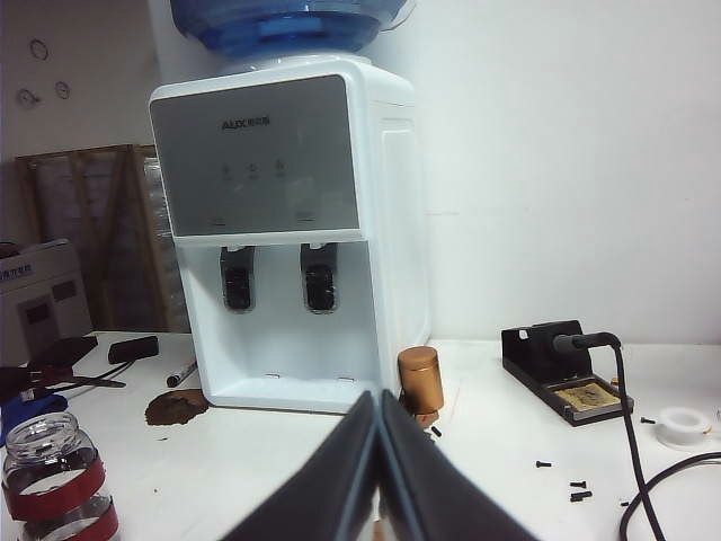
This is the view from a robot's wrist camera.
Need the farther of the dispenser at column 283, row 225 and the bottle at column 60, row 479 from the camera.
the dispenser
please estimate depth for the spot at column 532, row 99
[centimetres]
~68.9cm
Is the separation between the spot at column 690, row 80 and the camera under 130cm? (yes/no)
yes
